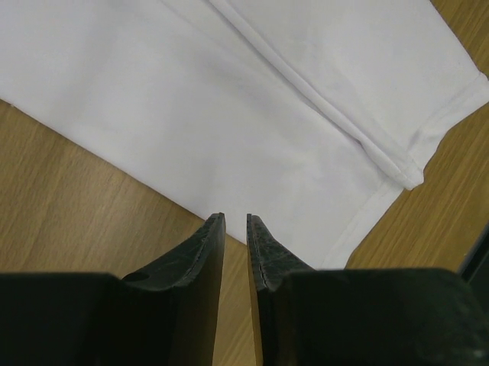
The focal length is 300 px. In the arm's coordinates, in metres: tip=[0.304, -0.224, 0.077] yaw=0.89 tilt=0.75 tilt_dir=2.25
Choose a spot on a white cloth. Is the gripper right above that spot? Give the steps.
White cloth: at (151, 83)
Where the gripper would land: (221, 196)
Gap right in the picture ≈ -0.043 m
Gap up in the picture ≈ 0.075 m
Picture right, in the arm's axes = (cos(yaw), sin(yaw)) = (cos(0.89), sin(0.89)) = (0.629, 0.777)
Picture up, in the arm's axes = (-sin(yaw), cos(yaw)) = (-0.777, 0.629)
Move = gap right × picture right + gap up × picture up = -0.043 × (0.629, 0.777) + 0.075 × (-0.777, 0.629) = (-0.085, 0.014) m
Target = tip + move = (0.304, -0.224) + (-0.085, 0.014) = (0.219, -0.210) m
Distance to move = √((-0.085)² + 0.014²) = 0.086 m
Lined up (within 0.02 m)? 0.086 ≥ 0.02, so no
